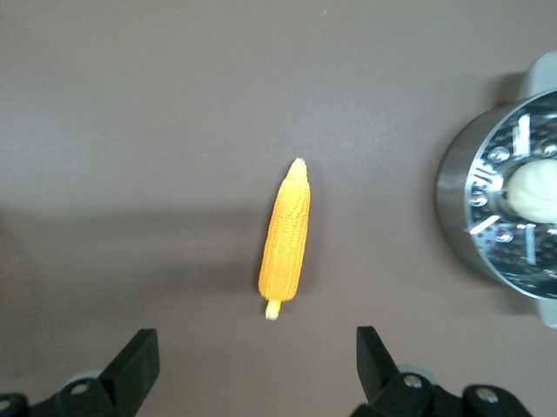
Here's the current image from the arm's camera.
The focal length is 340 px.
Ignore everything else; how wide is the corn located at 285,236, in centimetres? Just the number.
4.8
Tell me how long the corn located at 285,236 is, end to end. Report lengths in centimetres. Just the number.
20.9
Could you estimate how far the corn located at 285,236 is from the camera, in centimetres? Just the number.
40.4
